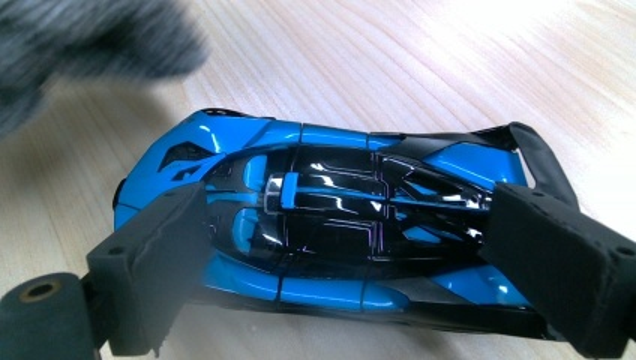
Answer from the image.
Operator: Of the surface at x=395, y=299 and the surface at x=272, y=51, which one is farther from the camera? Use a full sentence.
Robot: Given the surface at x=272, y=51 and the surface at x=395, y=299, the farther one from the lens is the surface at x=272, y=51.
Operator: Of the surface at x=327, y=285 and the surface at x=408, y=87, which one is farther from the camera? Use a full sentence.
Robot: Given the surface at x=408, y=87 and the surface at x=327, y=285, the farther one from the lens is the surface at x=408, y=87.
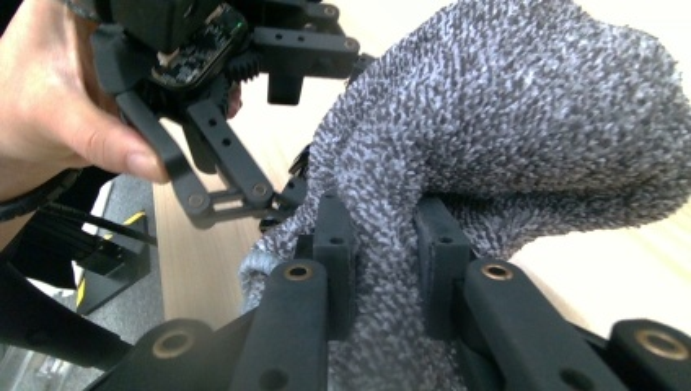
Operator: Of the surface at x=318, y=57 and the surface at x=295, y=202, which one is farther from the camera? Use a full sentence.
Robot: Given the surface at x=295, y=202 and the surface at x=318, y=57, the farther one from the lens is the surface at x=318, y=57.
Operator: Of the surface at x=66, y=354 and the surface at x=492, y=79, which one is farther from the camera? Use a full sentence.
Robot: Given the surface at x=492, y=79 and the surface at x=66, y=354, the farther one from the lens is the surface at x=66, y=354.
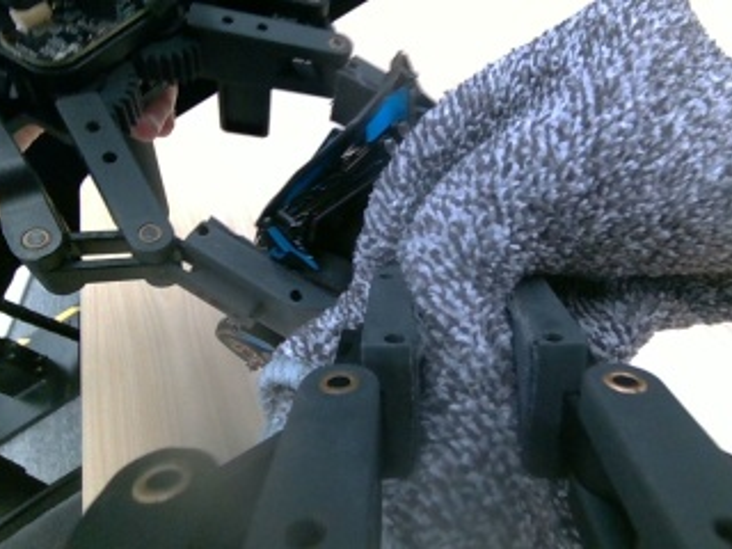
Operator: Of the surface at x=5, y=85 and the surface at x=307, y=58, which one is farther from the camera? Use a full sentence.
Robot: Given the surface at x=307, y=58 and the surface at x=5, y=85, the farther one from the lens is the surface at x=307, y=58.
Operator: Of the surface at x=534, y=248 and the surface at x=339, y=67, which one is farther from the camera? Use a full sentence.
Robot: Given the surface at x=339, y=67 and the surface at x=534, y=248, the farther one from the lens is the surface at x=339, y=67.
